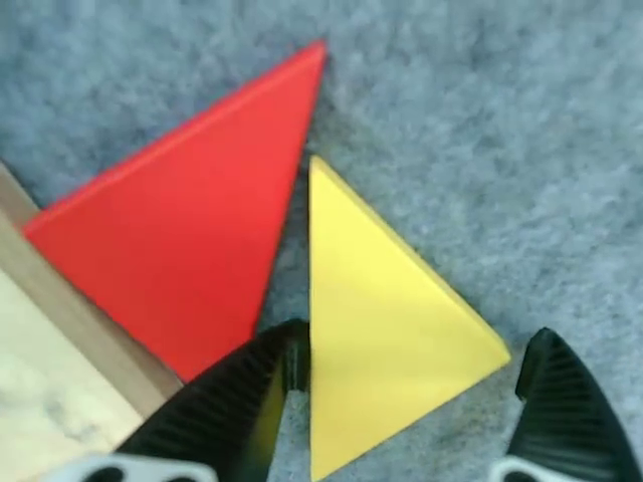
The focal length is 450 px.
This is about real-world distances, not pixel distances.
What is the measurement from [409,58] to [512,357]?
82mm

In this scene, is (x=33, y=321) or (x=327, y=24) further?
(x=33, y=321)

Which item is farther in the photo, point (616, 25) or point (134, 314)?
point (134, 314)

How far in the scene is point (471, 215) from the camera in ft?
0.329

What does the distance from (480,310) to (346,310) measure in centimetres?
3.5

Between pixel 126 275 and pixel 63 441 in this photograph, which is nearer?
pixel 126 275

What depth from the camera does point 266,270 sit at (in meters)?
0.099

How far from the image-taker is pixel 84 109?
8.8cm

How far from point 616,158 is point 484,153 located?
0.028m

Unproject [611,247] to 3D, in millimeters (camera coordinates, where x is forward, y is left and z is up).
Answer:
(105, -64, -1)

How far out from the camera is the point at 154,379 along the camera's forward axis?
11.4cm

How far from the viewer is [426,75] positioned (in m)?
0.086

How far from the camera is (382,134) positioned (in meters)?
0.091

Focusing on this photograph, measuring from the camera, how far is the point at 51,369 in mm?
112

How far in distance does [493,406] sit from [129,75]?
123mm

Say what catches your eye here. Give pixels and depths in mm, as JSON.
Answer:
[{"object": "yellow triangle", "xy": [382, 312], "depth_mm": 104}, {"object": "red triangle", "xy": [186, 242], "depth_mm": 95}]

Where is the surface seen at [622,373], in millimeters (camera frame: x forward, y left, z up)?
(124, -79, -36)

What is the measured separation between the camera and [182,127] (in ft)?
0.284
